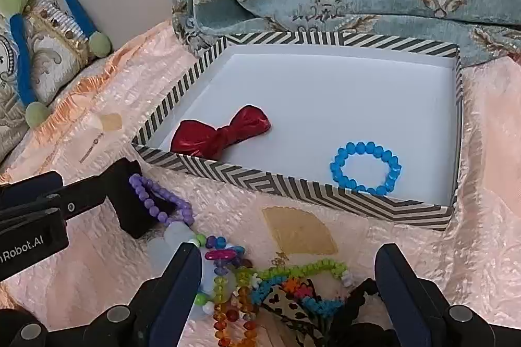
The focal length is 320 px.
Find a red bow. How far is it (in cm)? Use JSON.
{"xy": [197, 139], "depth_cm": 33.1}
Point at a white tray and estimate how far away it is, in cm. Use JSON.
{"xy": [328, 90], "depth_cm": 36.7}
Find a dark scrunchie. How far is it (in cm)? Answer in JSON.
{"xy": [360, 342], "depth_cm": 17.1}
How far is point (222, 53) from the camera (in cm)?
45.5
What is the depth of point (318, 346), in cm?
17.6
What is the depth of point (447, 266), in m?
0.204
